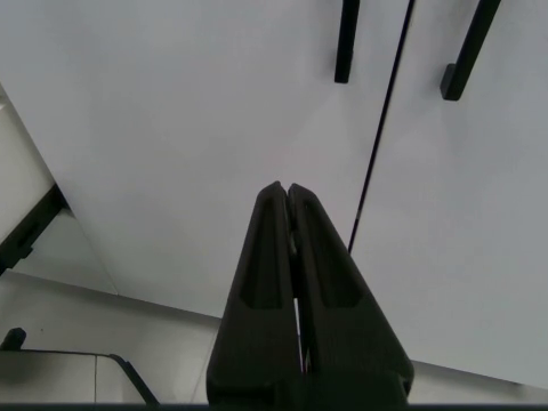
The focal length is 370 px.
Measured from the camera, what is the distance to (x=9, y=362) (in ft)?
1.595

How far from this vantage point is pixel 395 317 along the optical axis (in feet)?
1.708

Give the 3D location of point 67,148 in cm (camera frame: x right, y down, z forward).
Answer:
(-24.5, -6.7, 42.9)

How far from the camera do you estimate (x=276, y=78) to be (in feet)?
0.998

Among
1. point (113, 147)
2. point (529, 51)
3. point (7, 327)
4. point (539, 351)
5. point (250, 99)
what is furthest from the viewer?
point (7, 327)

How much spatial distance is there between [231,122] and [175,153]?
8.2 cm

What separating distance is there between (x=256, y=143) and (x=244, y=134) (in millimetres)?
14

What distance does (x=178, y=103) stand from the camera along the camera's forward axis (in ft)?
1.131

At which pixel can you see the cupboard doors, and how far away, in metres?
[184,137], 0.373 metres

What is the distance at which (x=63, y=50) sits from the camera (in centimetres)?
33.3

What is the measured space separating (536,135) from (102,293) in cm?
79.9

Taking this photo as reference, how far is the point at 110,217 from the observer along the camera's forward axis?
0.511 meters

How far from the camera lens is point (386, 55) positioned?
0.273 m

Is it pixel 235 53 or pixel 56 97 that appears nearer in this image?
pixel 235 53

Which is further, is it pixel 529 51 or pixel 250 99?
pixel 250 99

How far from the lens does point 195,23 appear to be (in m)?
0.286

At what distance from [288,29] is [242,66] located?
0.164 feet

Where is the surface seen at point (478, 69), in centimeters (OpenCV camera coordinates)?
(14.4, -9.7, 26.6)
